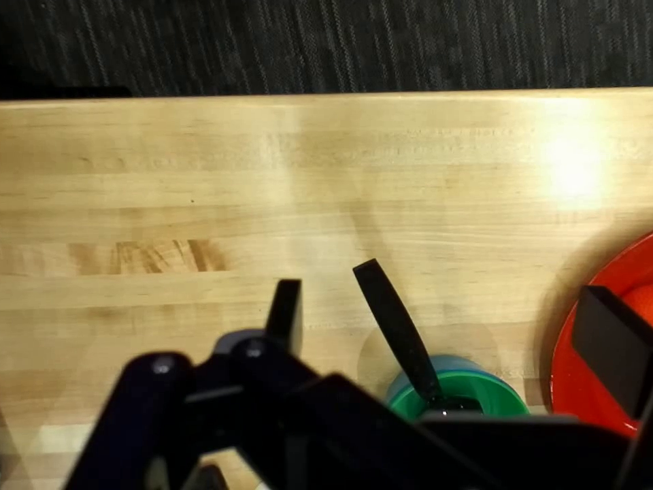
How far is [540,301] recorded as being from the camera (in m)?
0.403

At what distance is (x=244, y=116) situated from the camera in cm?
37.1

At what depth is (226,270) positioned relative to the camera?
0.401 metres

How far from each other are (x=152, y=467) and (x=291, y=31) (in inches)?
50.63

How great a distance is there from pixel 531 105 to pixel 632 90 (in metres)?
0.077

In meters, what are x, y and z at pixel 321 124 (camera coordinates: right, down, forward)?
(-0.004, -0.090, 0.371)

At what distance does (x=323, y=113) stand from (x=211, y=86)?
1.015 meters

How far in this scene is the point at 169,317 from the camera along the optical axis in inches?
16.20

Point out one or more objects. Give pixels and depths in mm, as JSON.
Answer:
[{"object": "black utensil", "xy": [396, 327], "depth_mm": 326}]

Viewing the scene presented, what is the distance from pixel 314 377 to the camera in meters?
0.104

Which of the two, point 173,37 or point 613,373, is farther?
point 173,37

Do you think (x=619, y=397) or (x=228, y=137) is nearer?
(x=619, y=397)

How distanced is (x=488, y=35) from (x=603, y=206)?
0.951 metres

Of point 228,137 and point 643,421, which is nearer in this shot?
point 643,421

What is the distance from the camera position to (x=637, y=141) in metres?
0.369

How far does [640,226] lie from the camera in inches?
15.20

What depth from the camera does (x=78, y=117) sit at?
1.225ft

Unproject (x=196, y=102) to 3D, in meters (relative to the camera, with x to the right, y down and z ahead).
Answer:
(-0.094, -0.104, 0.369)
